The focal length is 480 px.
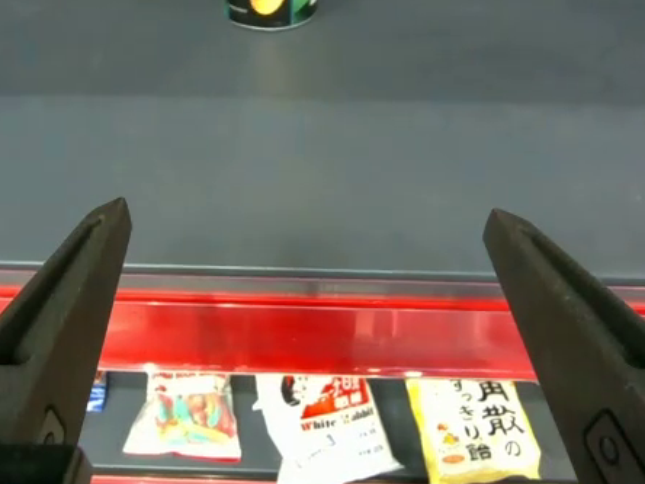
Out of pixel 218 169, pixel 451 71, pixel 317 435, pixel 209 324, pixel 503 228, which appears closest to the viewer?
pixel 503 228

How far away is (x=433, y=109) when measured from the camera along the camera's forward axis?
0.234 m

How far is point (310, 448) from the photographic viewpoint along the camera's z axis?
1.464 feet

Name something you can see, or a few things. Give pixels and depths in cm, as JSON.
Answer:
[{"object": "red rail", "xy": [276, 316], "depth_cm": 17.5}]

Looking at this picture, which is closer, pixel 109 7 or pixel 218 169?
pixel 218 169

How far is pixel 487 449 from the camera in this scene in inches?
18.70

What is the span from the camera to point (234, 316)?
0.174 meters

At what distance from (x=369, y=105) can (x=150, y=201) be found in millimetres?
114

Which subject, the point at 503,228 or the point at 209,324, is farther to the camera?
the point at 209,324

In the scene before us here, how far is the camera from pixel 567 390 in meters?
0.101

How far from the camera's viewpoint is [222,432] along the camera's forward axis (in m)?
0.462

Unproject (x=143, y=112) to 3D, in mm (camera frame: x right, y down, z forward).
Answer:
(-86, -62, 224)

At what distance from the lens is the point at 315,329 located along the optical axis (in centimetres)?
17.8

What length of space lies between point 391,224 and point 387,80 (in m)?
0.095

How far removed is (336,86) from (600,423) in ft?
0.631

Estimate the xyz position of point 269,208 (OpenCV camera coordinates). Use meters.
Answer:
(-0.021, -0.013, 0.190)

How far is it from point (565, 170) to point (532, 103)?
0.047 meters

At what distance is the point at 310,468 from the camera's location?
0.438m
